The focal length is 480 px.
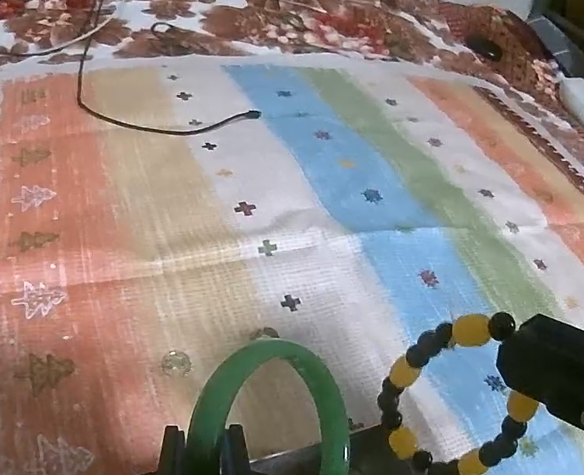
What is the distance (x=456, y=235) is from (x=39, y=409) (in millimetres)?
428

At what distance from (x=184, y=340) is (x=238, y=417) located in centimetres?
7.1

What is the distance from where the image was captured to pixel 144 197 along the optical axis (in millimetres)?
433

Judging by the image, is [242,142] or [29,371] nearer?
[29,371]

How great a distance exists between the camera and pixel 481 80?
3.176 ft

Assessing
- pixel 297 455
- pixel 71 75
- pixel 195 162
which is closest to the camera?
pixel 297 455

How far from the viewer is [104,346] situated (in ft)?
1.003

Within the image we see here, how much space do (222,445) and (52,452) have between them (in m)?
0.193

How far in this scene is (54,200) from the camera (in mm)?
404

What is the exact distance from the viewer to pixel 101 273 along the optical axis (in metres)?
0.354

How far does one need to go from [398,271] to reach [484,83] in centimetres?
73.6

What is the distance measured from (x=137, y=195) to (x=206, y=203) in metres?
0.066

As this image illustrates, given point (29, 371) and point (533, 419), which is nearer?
point (29, 371)

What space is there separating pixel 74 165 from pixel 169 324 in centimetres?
22.2

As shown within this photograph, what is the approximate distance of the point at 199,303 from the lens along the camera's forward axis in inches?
14.01

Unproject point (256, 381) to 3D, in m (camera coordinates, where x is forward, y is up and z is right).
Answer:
(0.317, -0.098, -0.023)

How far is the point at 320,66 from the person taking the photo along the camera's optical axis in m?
0.774

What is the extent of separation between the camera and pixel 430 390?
341 mm

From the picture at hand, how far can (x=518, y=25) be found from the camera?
1.100 meters

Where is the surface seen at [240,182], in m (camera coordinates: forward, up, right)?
(0.477, 0.056, -0.050)

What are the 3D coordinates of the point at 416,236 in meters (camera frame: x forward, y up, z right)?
(0.472, 0.004, 0.126)

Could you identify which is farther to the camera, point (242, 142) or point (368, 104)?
point (368, 104)

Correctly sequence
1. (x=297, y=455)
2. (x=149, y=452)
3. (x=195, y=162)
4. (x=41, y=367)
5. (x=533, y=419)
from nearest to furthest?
(x=297, y=455) → (x=149, y=452) → (x=41, y=367) → (x=533, y=419) → (x=195, y=162)
